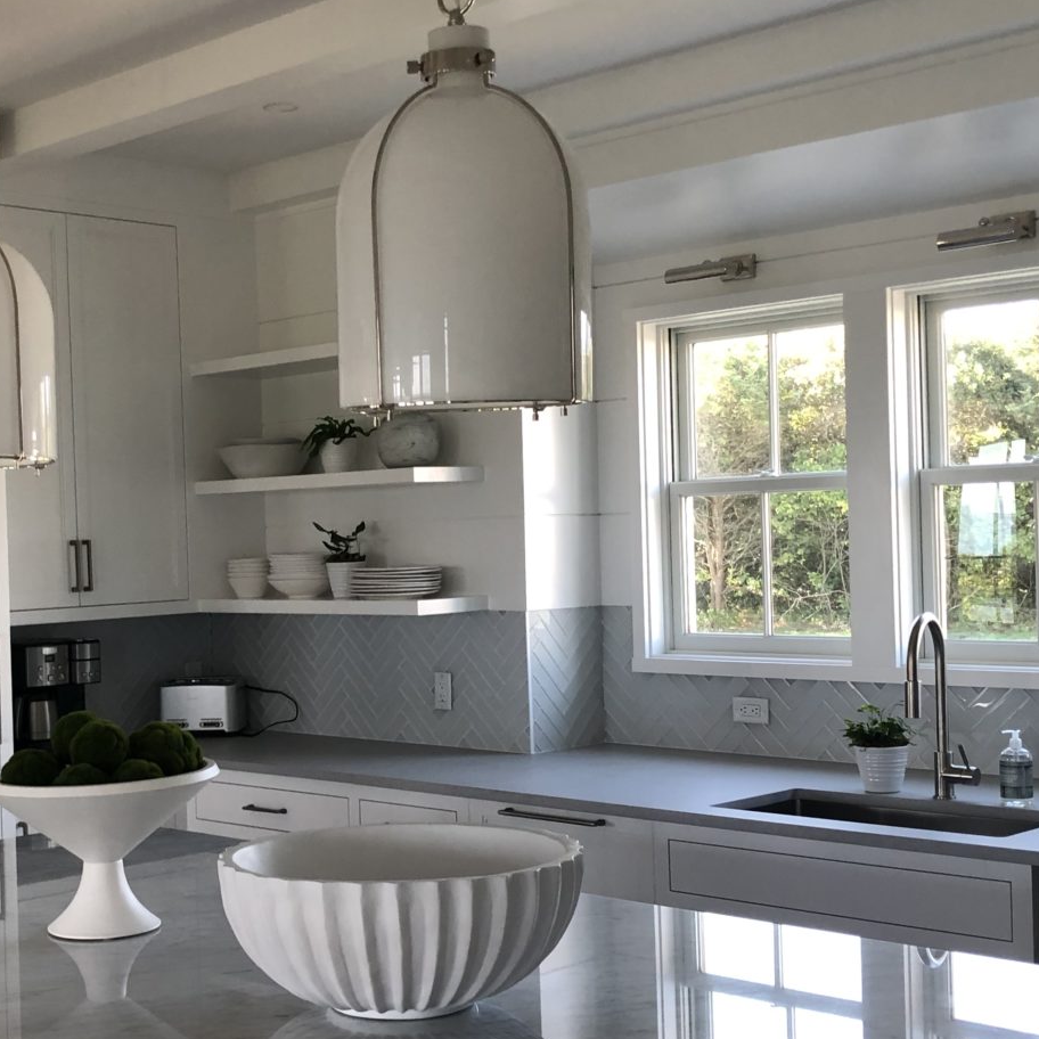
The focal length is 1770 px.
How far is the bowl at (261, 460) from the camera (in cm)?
622.8
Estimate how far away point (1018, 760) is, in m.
4.309
